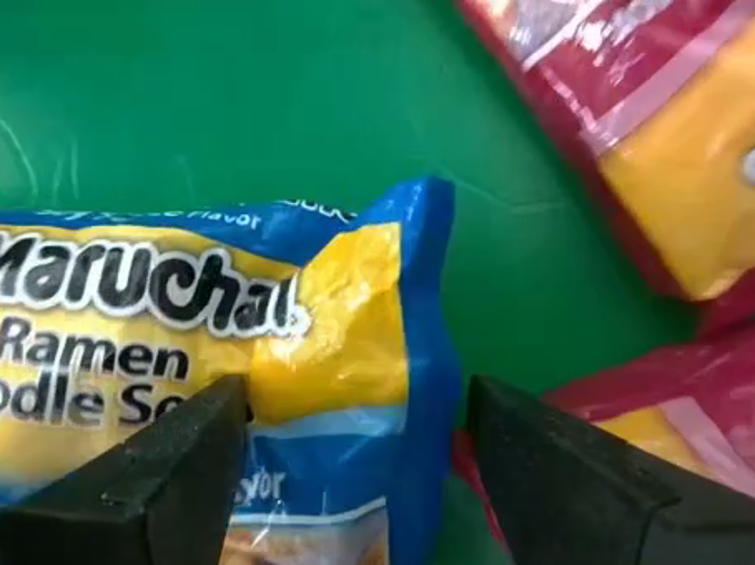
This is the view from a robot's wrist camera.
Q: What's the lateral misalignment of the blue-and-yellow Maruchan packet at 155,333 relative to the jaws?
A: 0.038 meters left
